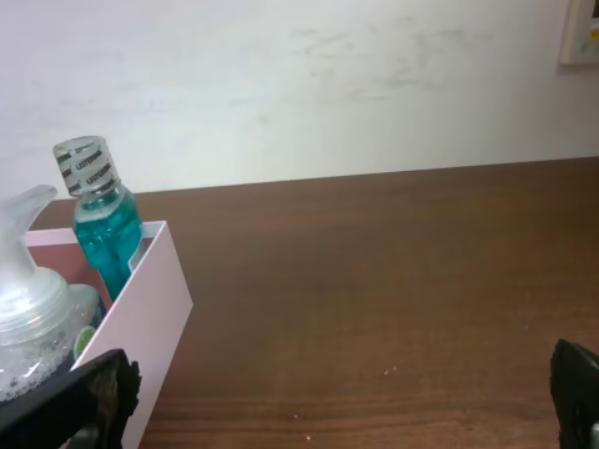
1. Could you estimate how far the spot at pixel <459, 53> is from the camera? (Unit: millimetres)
525 millimeters
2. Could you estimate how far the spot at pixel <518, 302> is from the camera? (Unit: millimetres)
341 millimeters
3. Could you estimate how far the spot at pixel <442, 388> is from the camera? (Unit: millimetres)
277 millimeters
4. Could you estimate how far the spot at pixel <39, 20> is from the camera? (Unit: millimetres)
536 millimeters
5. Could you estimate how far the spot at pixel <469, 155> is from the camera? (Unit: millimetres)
593 millimeters
